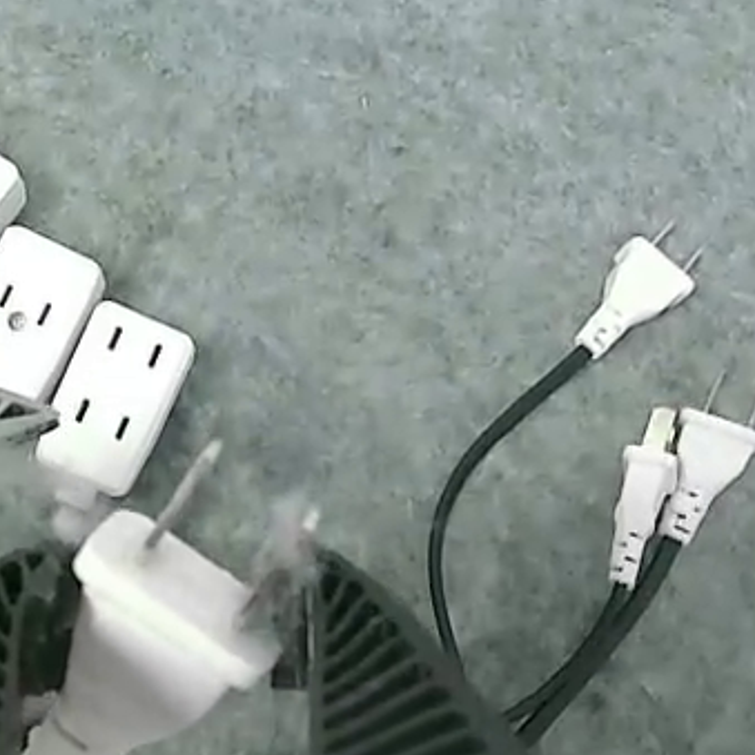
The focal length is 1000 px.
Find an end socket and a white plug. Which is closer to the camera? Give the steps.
End socket: at (121, 395), depth ~ 26.8 cm
White plug: at (161, 640), depth ~ 11.6 cm
Compare the depths: 11.6 < 26.8
Answer: white plug
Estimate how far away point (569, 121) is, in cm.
32.2
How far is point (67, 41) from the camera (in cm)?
31.6
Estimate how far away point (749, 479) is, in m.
0.296
